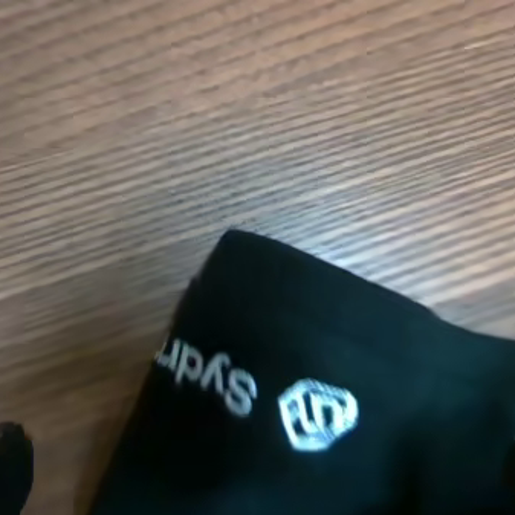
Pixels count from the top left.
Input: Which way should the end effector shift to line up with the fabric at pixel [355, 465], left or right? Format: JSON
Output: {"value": "right"}
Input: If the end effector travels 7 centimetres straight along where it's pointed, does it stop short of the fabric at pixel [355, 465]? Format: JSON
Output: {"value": false}
